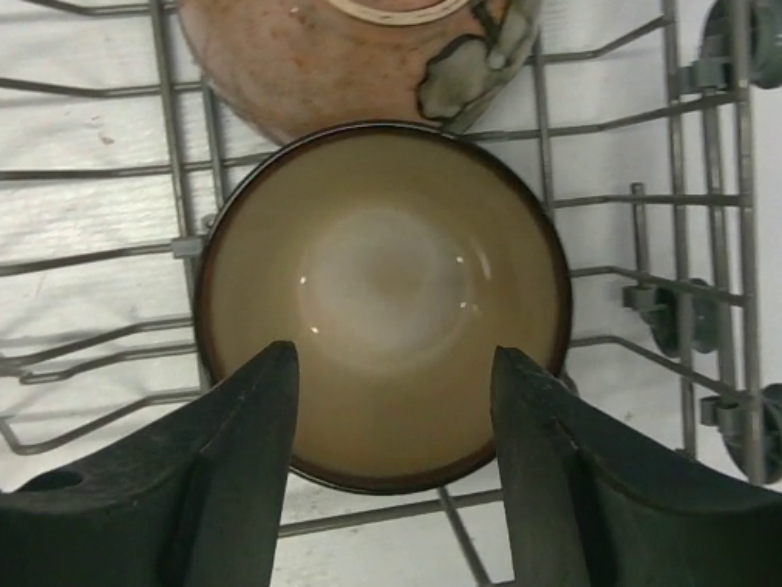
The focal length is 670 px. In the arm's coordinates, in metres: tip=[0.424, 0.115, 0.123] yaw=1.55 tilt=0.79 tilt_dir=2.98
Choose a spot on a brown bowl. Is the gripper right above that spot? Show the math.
Brown bowl: pixel (385, 258)
Going straight down, the gripper lands at: (359, 296)
Offset right in the image ≈ 0.010 m
Offset up in the image ≈ 0.014 m
Image right, in the arm's axes = (cos(yaw), sin(yaw)) = (cos(1.55), sin(1.55)) = (0.021, 1.000)
Image up, in the arm's axes = (-sin(yaw), cos(yaw)) = (-1.000, 0.021)
Move = offset right · image right + offset up · image up = 0.010 · (0.021, 1.000) + 0.014 · (-1.000, 0.021) = (-0.014, 0.010) m
Goal = tip + move = (0.424, 0.115) + (-0.014, 0.010) = (0.410, 0.125) m
Distance to move = √((-0.014)² + 0.010²) = 0.017 m
Lined up (within 0.02 m)? 0.017 < 0.02, so yes
